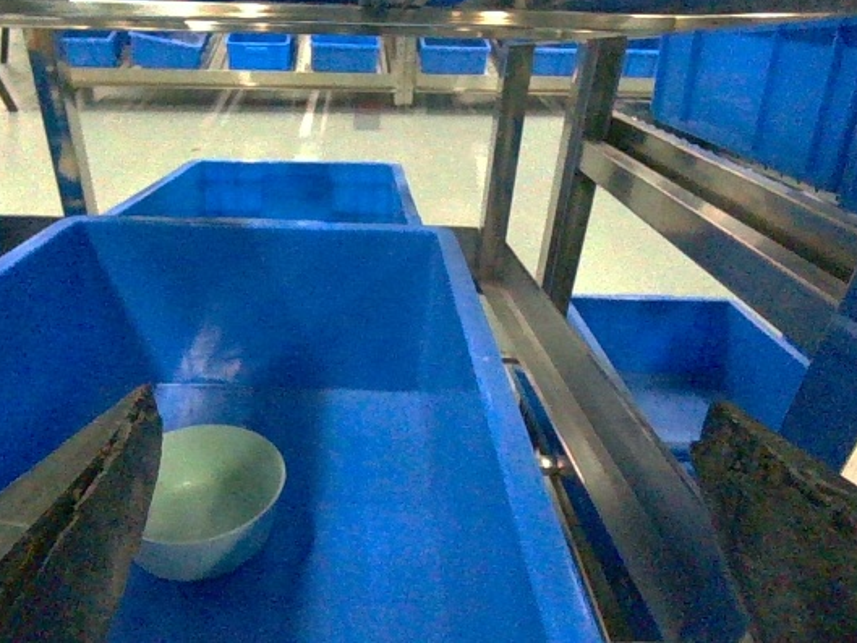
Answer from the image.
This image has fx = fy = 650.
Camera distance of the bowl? That's 497mm.
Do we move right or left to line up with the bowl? Easy: left.
